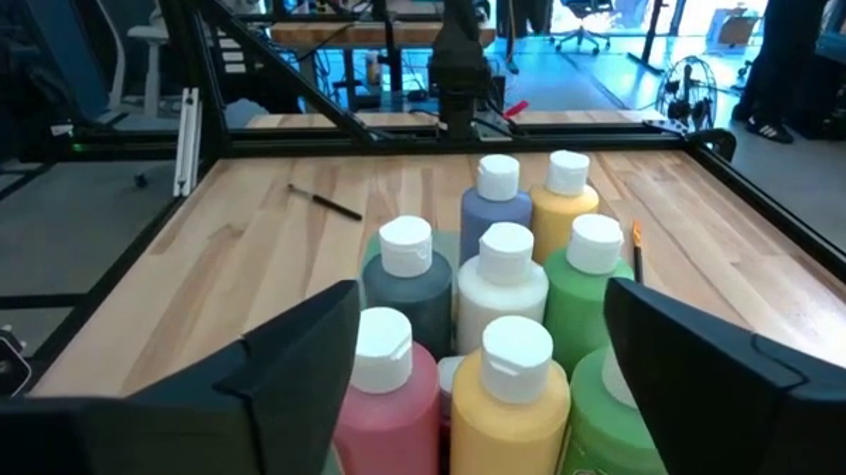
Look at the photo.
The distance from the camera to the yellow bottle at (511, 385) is 6.7 inches.
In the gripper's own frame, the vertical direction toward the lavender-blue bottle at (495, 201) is down.
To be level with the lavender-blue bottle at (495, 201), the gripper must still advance 7.8 inches.
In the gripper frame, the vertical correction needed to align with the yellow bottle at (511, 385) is 2.4 inches down.
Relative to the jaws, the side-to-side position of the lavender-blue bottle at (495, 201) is 0.7 inches to the right.
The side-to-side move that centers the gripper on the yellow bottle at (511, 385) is 0.5 inches to the right.
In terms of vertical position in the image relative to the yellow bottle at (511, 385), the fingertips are further up.
